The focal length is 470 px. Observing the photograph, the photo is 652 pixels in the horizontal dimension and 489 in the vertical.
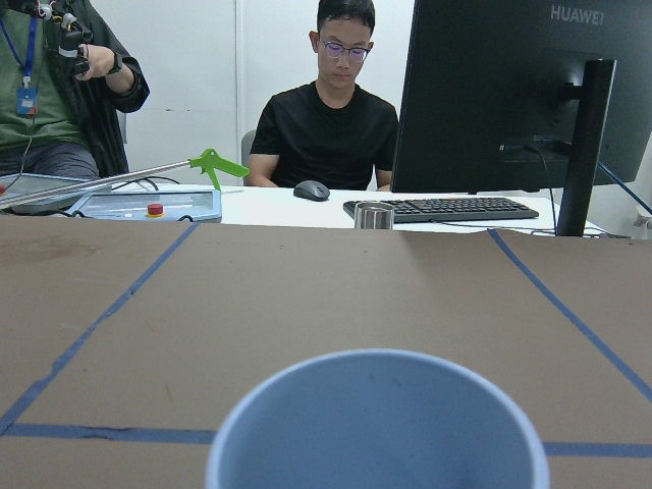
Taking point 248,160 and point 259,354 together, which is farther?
point 248,160

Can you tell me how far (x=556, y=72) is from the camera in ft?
2.346

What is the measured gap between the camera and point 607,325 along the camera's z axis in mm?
410

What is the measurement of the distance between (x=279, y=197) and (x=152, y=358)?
3.012ft

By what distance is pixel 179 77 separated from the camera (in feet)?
7.822

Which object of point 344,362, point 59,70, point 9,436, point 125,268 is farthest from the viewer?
point 59,70

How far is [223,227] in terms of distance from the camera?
0.623m

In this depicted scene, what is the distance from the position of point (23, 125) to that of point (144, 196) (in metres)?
0.703

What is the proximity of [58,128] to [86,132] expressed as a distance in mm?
89

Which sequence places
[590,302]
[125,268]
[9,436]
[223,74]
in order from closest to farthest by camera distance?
[9,436] → [590,302] → [125,268] → [223,74]

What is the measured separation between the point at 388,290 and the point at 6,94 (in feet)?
4.986

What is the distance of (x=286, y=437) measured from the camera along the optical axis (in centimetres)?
15.8

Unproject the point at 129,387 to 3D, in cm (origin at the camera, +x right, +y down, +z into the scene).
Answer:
(-12.7, 9.3, 30.4)

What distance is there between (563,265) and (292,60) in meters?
2.100

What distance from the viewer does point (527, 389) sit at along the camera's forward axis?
318 millimetres

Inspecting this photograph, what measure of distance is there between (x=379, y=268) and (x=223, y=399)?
0.261m

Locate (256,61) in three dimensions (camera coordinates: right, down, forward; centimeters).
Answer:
(-35.7, -91.1, 236.8)

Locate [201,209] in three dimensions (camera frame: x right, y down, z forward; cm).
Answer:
(-26.1, -6.9, 97.6)

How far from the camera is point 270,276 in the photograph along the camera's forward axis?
0.482 meters

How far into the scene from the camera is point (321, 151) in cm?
151.2

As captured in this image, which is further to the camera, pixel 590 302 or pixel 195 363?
pixel 590 302

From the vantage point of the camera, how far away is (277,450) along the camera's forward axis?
157 mm

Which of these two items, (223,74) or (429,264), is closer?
(429,264)
